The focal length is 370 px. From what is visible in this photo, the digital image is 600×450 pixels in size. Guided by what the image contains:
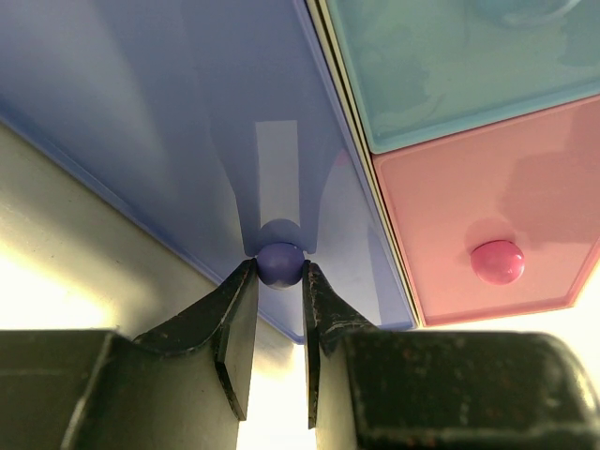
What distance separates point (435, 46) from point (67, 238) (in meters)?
0.106

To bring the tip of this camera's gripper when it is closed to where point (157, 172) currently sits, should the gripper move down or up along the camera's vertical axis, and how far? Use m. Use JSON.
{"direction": "up", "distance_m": 0.034}

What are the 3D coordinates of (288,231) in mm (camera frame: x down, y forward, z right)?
(1, 136, -2)

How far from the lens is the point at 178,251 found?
0.459 feet

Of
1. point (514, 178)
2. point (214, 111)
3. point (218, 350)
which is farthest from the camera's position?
point (514, 178)

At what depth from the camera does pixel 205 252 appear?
14.5cm

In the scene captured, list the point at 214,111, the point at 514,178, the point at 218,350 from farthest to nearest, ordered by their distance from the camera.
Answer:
the point at 514,178, the point at 214,111, the point at 218,350

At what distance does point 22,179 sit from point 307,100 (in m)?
0.075

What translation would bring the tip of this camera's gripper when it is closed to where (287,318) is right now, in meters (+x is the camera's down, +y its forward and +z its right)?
(0.032, 0.049, 0.002)

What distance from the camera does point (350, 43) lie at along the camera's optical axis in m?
0.084

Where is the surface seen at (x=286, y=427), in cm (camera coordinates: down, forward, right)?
(10.9, 20.0, -0.4)

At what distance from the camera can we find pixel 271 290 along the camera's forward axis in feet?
0.564

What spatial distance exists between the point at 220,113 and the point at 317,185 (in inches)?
1.49

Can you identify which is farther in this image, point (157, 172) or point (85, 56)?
point (157, 172)

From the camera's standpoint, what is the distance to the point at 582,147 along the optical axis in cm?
10.9

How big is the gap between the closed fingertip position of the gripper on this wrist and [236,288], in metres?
0.042

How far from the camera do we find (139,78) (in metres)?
0.088

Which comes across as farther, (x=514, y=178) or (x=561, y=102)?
(x=514, y=178)

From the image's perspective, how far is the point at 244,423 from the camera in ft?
0.534

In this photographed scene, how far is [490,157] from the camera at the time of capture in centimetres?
11.2

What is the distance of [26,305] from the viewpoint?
85mm

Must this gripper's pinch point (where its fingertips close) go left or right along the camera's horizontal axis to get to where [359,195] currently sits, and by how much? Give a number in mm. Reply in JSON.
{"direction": "right", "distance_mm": 27}

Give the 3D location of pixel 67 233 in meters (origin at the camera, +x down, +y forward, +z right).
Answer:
(0.001, 0.100, -0.062)

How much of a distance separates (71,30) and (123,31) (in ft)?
0.037

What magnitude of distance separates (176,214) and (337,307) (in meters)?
0.066

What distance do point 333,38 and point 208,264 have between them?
0.101m

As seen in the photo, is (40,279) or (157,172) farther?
(157,172)
